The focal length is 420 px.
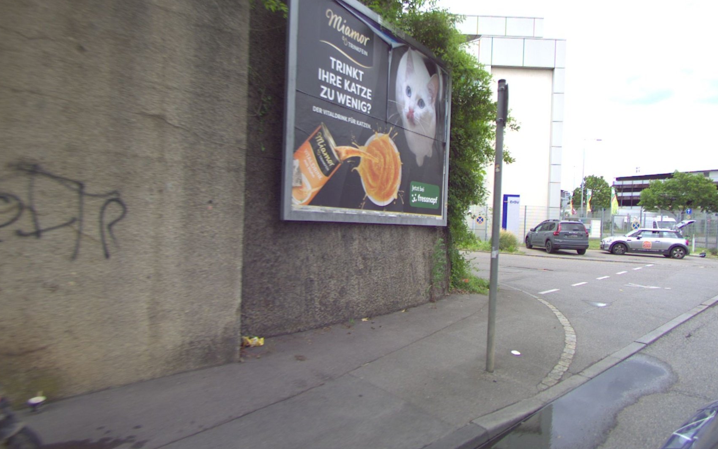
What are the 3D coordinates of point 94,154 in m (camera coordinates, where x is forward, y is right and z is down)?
(3.00, -1.92, -0.49)

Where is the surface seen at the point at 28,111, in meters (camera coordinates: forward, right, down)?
(2.73, -2.19, -0.72)

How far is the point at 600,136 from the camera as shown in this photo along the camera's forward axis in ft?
165

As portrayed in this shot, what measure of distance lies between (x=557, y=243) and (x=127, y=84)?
20.6 metres

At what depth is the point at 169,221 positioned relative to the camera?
3399 mm

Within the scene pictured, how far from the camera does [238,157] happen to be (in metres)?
4.55

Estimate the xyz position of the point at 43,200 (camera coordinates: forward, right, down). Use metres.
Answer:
(2.80, -2.14, -0.16)

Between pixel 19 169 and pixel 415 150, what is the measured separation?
5.17 meters

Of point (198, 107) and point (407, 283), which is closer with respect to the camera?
point (198, 107)

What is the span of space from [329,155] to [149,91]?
2.27 m

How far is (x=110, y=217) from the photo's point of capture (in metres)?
3.09

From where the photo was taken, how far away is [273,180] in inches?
192

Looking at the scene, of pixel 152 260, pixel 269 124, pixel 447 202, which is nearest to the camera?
pixel 152 260

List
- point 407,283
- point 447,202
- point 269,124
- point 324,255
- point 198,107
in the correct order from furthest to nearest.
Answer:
point 447,202 → point 407,283 → point 324,255 → point 269,124 → point 198,107

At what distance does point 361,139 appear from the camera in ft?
18.6

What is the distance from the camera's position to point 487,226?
28762 mm

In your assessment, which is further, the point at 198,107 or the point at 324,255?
the point at 324,255

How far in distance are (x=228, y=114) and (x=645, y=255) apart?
2233 cm

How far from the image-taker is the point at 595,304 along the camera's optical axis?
8.07 m

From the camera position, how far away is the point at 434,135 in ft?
23.5

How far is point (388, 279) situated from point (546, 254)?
15.8 m

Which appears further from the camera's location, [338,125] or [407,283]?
[407,283]

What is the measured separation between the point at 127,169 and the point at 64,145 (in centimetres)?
42
